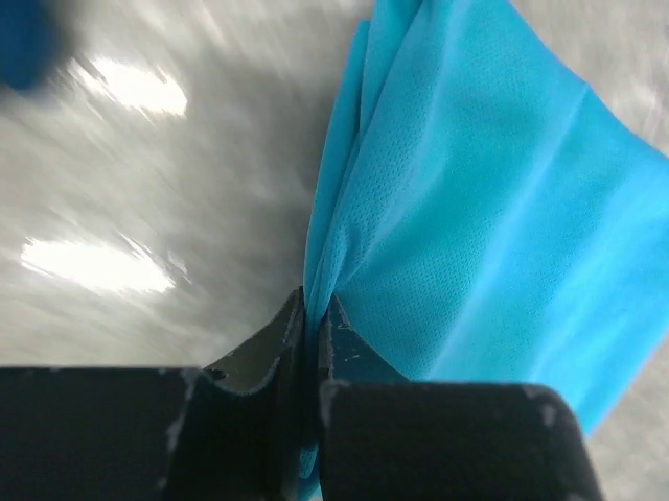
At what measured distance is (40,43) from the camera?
0.126 meters

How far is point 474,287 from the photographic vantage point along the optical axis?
7.09 inches

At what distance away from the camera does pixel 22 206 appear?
0.479 feet

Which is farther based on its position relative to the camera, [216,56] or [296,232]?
[296,232]

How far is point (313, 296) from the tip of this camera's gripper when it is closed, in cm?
1.9

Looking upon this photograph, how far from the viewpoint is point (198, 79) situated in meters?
0.148

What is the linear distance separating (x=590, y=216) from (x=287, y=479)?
194 millimetres

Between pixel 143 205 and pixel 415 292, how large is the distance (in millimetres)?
112

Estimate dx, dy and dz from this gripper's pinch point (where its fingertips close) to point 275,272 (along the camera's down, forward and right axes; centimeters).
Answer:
(-0.9, 2.9, -1.9)

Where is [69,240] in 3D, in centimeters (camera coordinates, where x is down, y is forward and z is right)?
(-0.5, 15.4, -10.0)

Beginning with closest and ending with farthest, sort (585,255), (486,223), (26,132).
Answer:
(26,132), (486,223), (585,255)

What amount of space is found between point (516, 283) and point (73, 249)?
19.5 cm

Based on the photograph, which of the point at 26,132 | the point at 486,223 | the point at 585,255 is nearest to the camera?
the point at 26,132

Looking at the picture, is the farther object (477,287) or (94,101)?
(477,287)

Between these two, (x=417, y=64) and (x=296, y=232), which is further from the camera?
(x=296, y=232)

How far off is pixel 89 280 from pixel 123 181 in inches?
1.67

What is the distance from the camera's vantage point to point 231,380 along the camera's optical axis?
72 mm

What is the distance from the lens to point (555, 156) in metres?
0.187

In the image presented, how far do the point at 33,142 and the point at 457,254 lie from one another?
0.165 meters

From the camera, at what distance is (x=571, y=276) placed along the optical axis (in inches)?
8.19

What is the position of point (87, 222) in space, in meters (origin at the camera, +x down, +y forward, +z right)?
(-0.011, 0.153, -0.093)

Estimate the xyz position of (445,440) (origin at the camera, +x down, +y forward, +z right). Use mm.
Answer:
(14, 31, 8)

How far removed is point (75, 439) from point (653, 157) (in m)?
0.253

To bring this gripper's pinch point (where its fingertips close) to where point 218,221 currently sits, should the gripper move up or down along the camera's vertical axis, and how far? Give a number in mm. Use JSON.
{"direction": "up", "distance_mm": 30}

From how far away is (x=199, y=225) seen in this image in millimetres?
164

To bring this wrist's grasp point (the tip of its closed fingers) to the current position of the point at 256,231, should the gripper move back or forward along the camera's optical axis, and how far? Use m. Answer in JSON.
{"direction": "forward", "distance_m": 0.021}

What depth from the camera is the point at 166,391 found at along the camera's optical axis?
0.033 m
